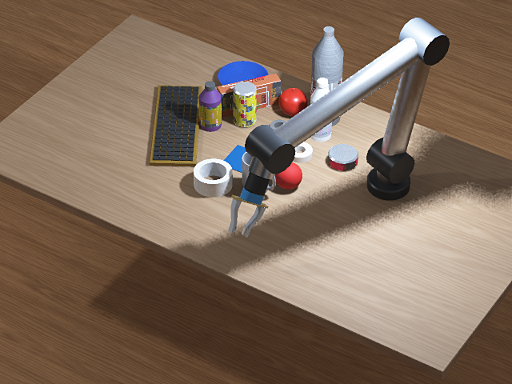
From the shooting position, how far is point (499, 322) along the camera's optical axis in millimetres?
5149

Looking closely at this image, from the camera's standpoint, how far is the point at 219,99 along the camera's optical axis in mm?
4802

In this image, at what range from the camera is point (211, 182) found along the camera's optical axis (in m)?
4.615

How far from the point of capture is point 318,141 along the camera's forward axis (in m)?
4.825

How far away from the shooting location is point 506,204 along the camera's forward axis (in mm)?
4627

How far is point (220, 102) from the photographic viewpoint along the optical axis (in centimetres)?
481.1

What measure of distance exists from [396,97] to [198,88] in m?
0.732

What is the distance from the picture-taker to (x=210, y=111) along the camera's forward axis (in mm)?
4809

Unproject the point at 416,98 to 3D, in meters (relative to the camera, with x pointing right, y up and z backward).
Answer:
(0.423, 0.246, -4.476)

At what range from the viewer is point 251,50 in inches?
244.04

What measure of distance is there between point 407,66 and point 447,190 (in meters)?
0.450

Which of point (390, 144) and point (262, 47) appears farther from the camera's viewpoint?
point (262, 47)

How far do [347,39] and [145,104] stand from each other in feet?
4.904

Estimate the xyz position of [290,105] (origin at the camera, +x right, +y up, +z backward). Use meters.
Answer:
(0.097, 0.249, -4.863)

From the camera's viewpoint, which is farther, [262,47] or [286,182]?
[262,47]

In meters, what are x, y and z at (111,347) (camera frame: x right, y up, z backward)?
(-0.430, -0.464, -5.055)

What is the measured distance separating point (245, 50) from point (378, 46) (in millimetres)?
491

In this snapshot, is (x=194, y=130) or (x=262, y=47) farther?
(x=262, y=47)

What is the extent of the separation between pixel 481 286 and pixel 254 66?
109.2cm

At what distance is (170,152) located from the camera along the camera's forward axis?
475.8 cm

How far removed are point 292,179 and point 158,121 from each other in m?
0.482
